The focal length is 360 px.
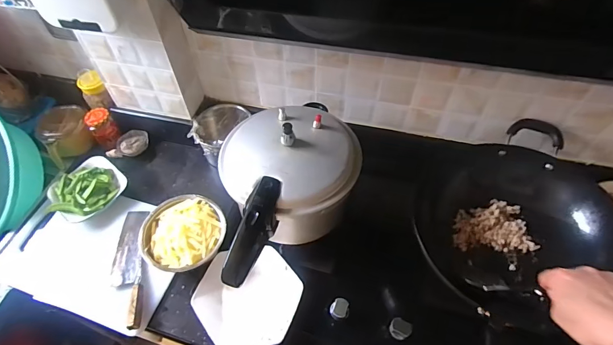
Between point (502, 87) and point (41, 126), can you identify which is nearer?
point (502, 87)

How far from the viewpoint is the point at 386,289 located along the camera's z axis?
73.7cm

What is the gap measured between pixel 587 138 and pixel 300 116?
600 mm

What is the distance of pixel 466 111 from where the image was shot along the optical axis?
809mm

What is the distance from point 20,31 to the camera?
0.922 meters

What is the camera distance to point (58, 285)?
2.688 feet

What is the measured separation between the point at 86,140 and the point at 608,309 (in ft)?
3.720

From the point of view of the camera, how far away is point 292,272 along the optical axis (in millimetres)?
754

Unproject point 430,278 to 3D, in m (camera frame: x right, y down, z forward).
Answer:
(0.240, 0.209, 0.719)

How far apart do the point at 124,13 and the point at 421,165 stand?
68.4 cm

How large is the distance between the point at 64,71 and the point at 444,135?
1.145m

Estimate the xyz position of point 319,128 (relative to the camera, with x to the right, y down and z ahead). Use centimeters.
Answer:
(2.1, -8.1, 69.0)

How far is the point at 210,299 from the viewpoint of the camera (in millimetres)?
740

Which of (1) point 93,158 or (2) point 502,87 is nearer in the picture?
(2) point 502,87

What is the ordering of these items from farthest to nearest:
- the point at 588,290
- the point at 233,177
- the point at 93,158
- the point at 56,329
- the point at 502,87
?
the point at 56,329
the point at 93,158
the point at 502,87
the point at 233,177
the point at 588,290

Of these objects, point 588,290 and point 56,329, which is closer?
point 588,290

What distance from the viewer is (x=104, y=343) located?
120.3 centimetres

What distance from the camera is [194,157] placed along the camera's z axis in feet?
3.289

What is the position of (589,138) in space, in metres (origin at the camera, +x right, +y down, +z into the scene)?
(0.577, -0.068, 0.795)

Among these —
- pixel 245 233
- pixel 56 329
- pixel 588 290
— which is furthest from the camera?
pixel 56 329

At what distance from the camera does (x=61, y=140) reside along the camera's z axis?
974 mm

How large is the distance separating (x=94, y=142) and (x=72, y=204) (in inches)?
8.67

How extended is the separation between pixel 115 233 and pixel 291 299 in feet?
1.543
